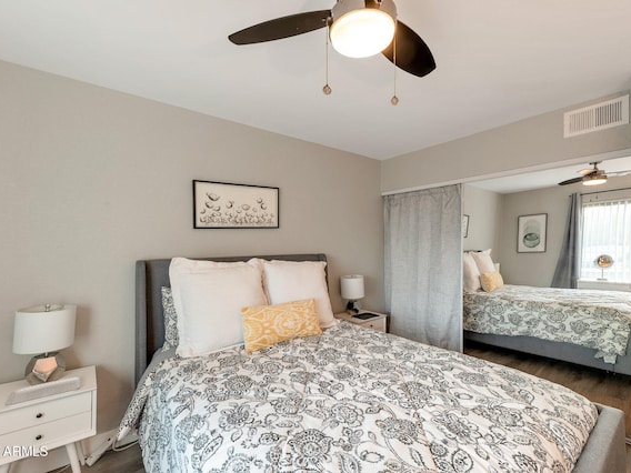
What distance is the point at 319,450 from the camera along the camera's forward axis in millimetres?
959

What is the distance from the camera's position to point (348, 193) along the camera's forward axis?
11.1 ft

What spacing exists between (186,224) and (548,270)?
13.3 feet

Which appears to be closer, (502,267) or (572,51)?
(572,51)

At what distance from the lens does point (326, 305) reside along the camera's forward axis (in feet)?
7.86

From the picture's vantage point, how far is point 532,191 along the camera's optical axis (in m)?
3.67

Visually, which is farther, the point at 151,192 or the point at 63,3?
the point at 151,192

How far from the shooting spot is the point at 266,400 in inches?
50.4

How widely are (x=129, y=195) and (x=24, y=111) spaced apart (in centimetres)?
70

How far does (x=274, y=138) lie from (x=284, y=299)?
153cm

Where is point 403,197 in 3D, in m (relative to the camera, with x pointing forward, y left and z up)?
(3.48, -1.06, 0.47)

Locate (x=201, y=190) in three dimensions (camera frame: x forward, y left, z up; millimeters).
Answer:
(2378, 906, 369)

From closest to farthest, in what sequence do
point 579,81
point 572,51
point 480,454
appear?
point 480,454, point 572,51, point 579,81

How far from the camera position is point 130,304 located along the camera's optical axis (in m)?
2.10

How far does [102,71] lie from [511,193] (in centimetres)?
443

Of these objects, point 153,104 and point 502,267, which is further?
point 502,267

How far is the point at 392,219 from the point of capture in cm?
359

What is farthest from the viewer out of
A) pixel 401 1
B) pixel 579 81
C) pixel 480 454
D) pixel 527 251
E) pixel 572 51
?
pixel 527 251

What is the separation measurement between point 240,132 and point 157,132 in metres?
0.66

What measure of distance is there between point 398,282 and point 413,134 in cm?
168

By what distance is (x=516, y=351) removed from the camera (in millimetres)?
3611

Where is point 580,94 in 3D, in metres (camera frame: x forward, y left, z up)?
(2.05, -1.90, 1.01)

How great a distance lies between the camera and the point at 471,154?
110 inches
